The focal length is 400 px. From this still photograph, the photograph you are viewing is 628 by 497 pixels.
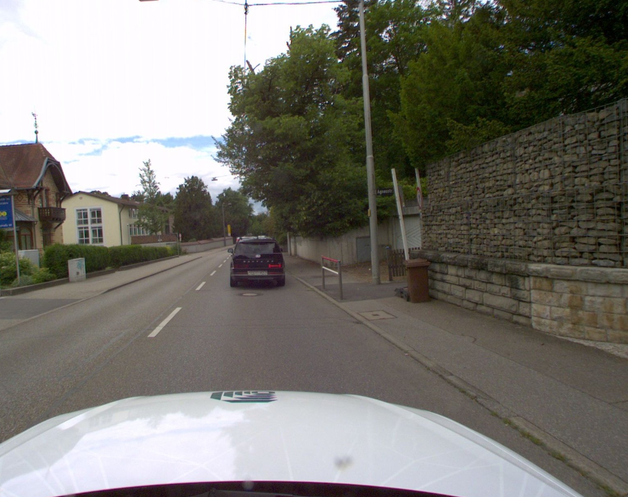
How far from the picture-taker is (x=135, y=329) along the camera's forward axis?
6820mm

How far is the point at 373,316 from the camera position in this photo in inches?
314

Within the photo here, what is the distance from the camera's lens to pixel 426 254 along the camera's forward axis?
9.44m

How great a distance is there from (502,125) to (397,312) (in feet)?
12.9

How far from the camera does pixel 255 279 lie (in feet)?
40.9

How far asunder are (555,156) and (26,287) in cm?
1615

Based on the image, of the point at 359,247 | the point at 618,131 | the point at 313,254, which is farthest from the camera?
the point at 313,254

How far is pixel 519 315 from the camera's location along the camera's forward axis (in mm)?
6769

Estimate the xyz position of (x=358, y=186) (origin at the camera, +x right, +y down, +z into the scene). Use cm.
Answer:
(213, -327, 2172)

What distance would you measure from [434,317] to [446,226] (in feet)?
7.63

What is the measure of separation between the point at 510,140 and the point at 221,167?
16.9 m

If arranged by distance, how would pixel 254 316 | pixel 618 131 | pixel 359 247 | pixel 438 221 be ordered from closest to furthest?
pixel 618 131, pixel 254 316, pixel 438 221, pixel 359 247

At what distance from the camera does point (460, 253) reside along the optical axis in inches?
333

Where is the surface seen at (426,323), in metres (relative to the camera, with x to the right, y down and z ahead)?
(1.81, 1.25, 7.23)

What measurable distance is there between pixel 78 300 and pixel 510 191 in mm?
12006

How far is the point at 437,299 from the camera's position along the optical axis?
921 cm

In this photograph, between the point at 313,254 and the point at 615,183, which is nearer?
the point at 615,183

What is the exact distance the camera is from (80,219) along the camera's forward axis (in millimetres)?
55543

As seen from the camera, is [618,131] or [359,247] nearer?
[618,131]

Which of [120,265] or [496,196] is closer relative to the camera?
[496,196]

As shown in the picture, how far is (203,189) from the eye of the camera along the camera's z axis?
72.4m

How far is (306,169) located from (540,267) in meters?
16.6

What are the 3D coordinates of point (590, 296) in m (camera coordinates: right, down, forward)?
(3.36, 0.59, 5.75)
